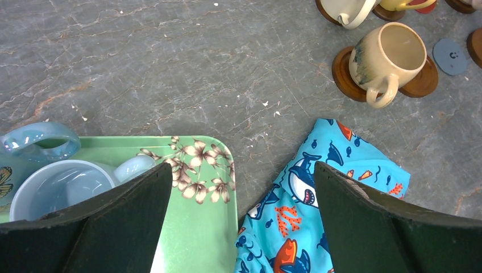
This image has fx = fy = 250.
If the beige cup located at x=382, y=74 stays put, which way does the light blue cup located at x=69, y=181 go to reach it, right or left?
right
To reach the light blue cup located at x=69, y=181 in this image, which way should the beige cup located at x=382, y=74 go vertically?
down
